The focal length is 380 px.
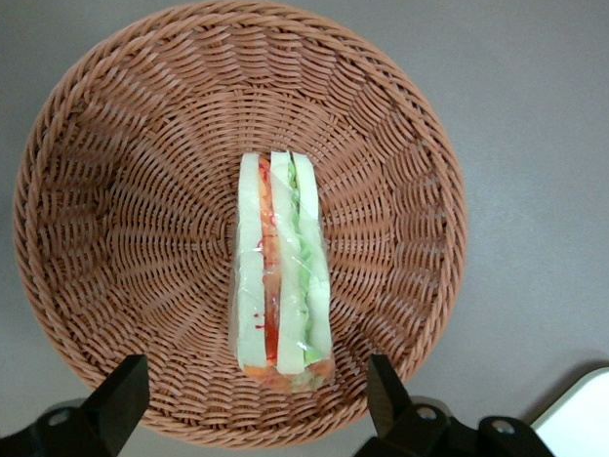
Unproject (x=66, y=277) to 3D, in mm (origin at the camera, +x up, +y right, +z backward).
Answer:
(-35, -166, -263)

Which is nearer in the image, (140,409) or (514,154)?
(140,409)

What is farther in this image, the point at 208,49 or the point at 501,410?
the point at 501,410

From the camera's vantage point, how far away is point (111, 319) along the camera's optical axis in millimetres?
282

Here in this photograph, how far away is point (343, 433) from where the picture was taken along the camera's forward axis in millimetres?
326

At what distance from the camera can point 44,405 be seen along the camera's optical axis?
0.324 metres

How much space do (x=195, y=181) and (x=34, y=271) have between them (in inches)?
4.68

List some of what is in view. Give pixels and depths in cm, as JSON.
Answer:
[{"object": "sandwich", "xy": [282, 278], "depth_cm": 20.0}, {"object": "basket", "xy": [98, 189], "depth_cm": 27.6}]

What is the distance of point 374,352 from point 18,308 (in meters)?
0.290

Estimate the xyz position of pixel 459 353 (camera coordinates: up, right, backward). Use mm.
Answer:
(-104, 129, -312)

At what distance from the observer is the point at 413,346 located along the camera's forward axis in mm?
254

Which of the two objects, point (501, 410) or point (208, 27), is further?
point (501, 410)

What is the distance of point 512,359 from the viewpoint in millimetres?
312

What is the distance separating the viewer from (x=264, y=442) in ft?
0.863

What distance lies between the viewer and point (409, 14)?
0.270 metres

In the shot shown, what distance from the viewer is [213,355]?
297 mm

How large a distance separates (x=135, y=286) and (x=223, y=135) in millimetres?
135

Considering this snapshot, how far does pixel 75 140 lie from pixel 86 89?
1.42 inches
